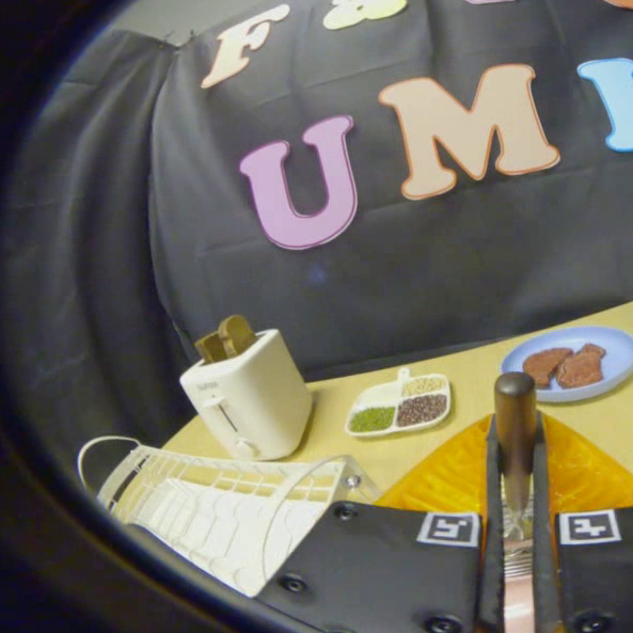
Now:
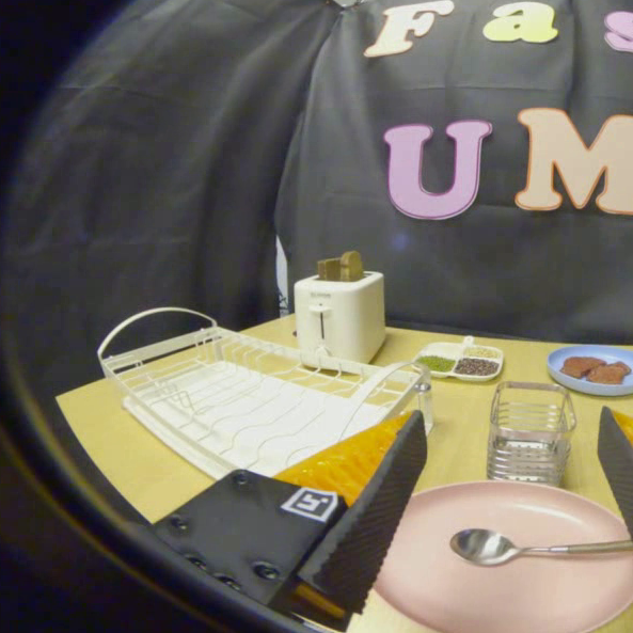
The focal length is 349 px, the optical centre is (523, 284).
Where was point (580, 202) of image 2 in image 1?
[477, 172]
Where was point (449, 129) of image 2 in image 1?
[307, 136]
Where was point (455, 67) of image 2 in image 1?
[298, 68]
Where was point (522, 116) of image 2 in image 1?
[384, 97]
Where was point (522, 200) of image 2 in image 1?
[411, 189]
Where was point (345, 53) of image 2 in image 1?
[183, 93]
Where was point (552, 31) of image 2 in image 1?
[400, 2]
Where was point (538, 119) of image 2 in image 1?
[402, 94]
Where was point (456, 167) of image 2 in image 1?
[325, 176]
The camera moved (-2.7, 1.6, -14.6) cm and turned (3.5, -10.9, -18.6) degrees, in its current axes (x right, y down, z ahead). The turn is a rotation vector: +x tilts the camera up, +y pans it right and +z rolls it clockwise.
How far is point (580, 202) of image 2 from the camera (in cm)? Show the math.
Match in image 1: (477, 172)
Lens distortion: too large to triangulate
Estimated depth ≈ 89.4 cm
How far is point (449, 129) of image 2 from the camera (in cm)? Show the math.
Match in image 1: (307, 136)
Lens distortion: too large to triangulate
Estimated depth ≈ 87.0 cm
